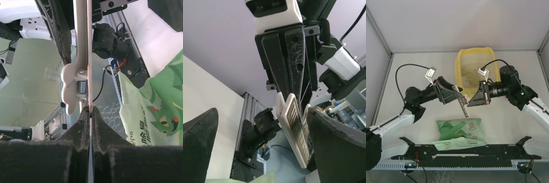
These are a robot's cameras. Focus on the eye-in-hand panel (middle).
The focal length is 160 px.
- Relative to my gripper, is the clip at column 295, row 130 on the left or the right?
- Right
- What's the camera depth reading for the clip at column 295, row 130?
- Approx. 125 mm
